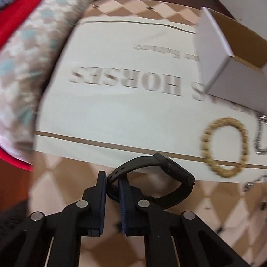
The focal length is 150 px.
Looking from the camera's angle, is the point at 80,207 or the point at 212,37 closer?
the point at 80,207

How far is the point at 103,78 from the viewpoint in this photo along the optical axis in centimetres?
17.4

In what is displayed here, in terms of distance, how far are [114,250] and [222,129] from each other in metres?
0.185

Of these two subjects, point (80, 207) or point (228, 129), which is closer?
point (80, 207)

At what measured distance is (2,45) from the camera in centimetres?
15.8

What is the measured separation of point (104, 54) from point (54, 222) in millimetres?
204

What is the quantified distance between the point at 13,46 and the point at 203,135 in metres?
0.345

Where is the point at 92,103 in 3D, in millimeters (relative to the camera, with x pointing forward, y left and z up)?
(164, 47, 35)

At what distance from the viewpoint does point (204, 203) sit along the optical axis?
0.136 meters

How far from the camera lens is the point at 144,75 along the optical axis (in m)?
0.177

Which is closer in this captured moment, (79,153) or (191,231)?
(191,231)

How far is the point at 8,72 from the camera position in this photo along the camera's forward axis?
6.58 inches

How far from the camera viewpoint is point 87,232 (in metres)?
0.063

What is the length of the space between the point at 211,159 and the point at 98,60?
190 mm

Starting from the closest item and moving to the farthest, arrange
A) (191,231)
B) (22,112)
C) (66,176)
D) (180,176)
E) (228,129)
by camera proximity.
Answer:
(191,231)
(180,176)
(66,176)
(228,129)
(22,112)

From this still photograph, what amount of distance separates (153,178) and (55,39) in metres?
0.326

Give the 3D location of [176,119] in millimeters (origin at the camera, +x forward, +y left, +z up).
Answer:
(161, -49, 16)

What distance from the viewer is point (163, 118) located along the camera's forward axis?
0.528 ft

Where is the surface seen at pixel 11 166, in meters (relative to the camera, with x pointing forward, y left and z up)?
(0.574, 0.643, -0.176)

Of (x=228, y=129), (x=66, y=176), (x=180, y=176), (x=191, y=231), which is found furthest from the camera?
(x=228, y=129)

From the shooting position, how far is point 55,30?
23.5 cm

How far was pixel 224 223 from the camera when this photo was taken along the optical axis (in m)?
0.129

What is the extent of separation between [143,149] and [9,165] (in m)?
0.813
